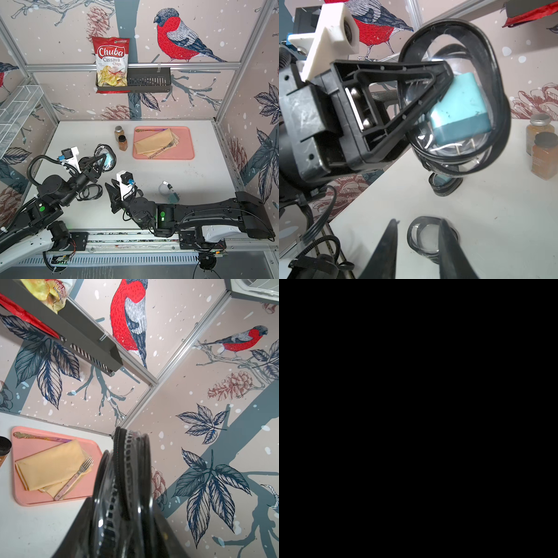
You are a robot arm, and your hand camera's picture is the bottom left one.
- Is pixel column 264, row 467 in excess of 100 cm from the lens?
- no
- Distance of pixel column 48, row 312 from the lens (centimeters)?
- 31.9 cm, roughly.
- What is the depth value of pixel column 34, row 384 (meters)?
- About 0.551 m.
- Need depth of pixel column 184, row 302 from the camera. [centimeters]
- Close to 74.1 cm.
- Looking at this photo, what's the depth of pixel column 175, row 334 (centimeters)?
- 82.4 cm.
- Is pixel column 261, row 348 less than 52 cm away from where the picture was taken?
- no
